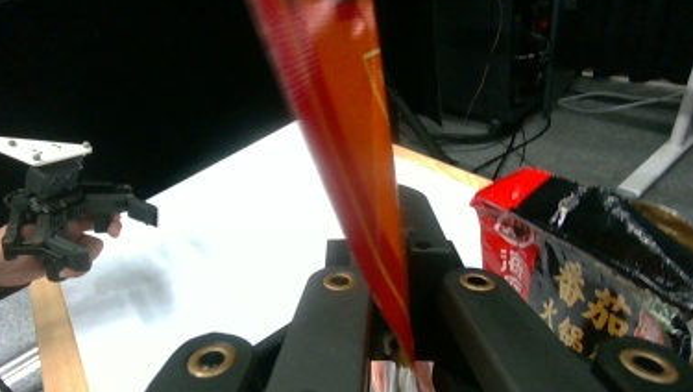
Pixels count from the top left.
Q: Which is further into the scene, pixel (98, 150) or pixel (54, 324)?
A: Pixel (98, 150).
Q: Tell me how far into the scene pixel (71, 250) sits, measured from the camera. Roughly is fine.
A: 36 cm.
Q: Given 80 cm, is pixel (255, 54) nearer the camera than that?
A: No.
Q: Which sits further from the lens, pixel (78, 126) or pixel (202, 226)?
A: Pixel (78, 126).
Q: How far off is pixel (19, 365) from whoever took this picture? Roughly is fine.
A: 126 cm.
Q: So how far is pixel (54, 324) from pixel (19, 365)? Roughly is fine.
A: 107 cm.
